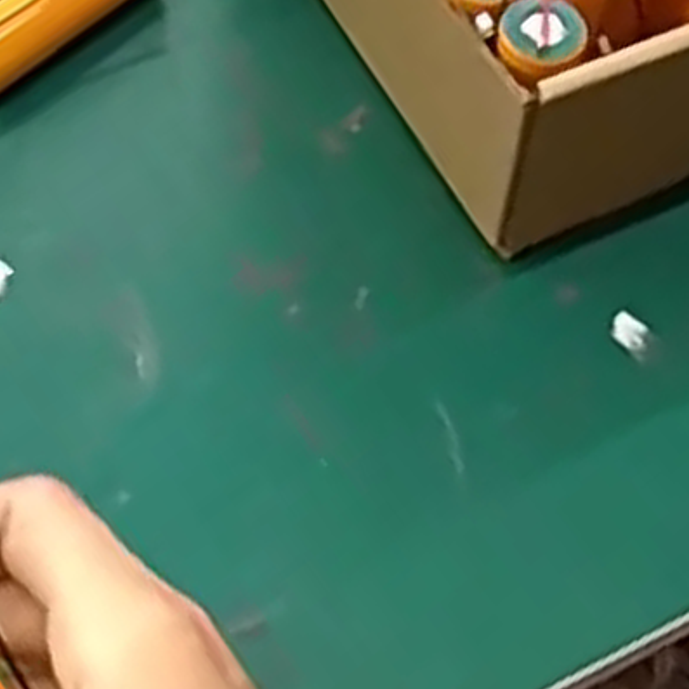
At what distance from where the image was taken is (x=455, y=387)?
1.212ft

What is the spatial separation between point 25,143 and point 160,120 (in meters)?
0.040

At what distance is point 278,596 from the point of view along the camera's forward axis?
0.344 m

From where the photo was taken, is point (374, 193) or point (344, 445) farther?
point (374, 193)

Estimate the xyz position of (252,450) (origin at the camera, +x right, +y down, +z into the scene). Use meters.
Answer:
(-0.024, 0.027, 0.359)

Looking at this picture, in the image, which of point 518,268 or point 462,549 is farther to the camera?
point 518,268

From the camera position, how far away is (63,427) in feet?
1.165

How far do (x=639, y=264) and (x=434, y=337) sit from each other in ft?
0.210

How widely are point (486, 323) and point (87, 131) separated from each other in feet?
0.432

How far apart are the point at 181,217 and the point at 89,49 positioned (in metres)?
0.073

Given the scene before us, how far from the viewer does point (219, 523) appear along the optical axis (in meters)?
0.351

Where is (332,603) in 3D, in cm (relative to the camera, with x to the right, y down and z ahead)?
(-0.3, 6.3, 34.4)

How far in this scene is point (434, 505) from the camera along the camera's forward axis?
355mm

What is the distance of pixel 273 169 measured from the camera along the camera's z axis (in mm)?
400

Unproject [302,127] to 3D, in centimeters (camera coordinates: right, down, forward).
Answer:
(-1.2, -6.5, 40.8)

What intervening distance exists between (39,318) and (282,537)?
0.283 feet

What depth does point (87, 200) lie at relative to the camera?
391 mm

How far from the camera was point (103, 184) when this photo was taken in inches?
15.51

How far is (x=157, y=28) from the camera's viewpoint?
42.8cm

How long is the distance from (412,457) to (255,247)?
75 millimetres
